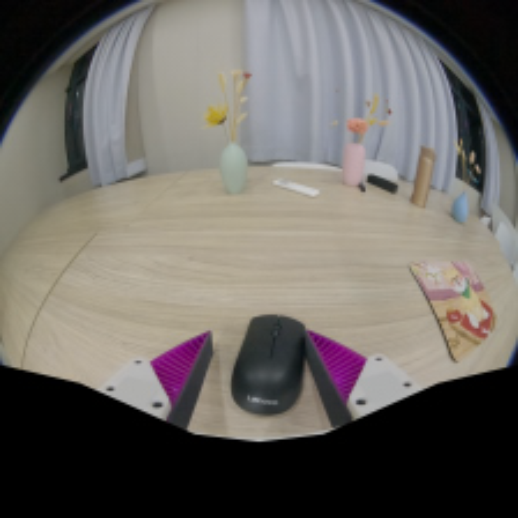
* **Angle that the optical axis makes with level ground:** 39°
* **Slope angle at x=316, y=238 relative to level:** 0°
